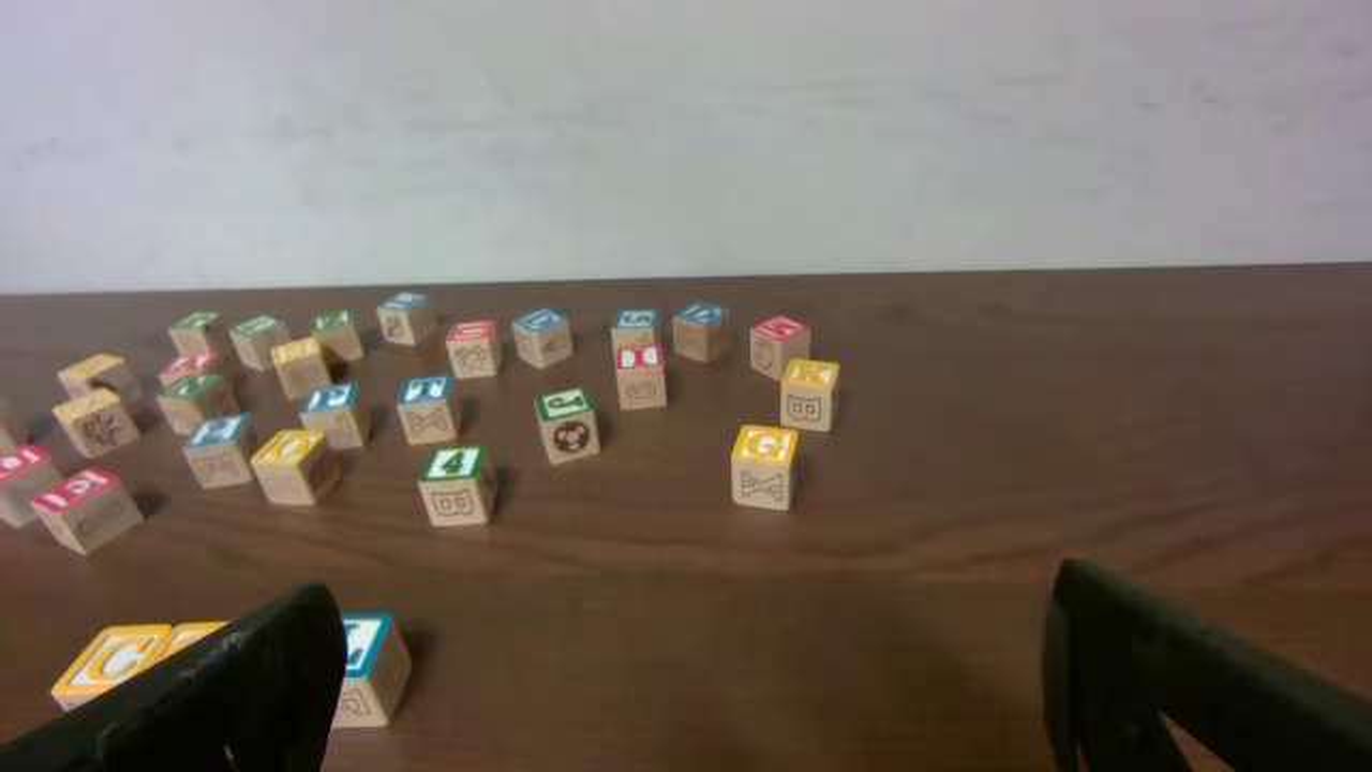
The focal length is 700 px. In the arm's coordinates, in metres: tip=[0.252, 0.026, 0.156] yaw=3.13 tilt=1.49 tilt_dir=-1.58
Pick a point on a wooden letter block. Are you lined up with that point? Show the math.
Wooden letter block: at (764, 451)
Where the gripper would land if it went straight down: below the image
Offset right in the image ≈ 0.033 m
Offset up in the image ≈ 0.219 m
Image right, in the arm's axes = (cos(yaw), sin(yaw)) = (cos(3.13), sin(3.13)) = (-1.000, 0.012)
Image up, in the arm's axes = (-sin(yaw), cos(yaw)) = (-0.012, -1.000)
Move = offset right × image right + offset up × image up = 0.033 × (-1.000, 0.012) + 0.219 × (-0.012, -1.000) = (-0.036, -0.219) m
Goal = tip + move = (0.252, 0.026) + (-0.036, -0.219) = (0.216, -0.193) m
Distance to move = √((-0.036)² + (-0.219)²) = 0.222 m
Lined up (within 0.02 m)? 0.222 ≥ 0.02, so no
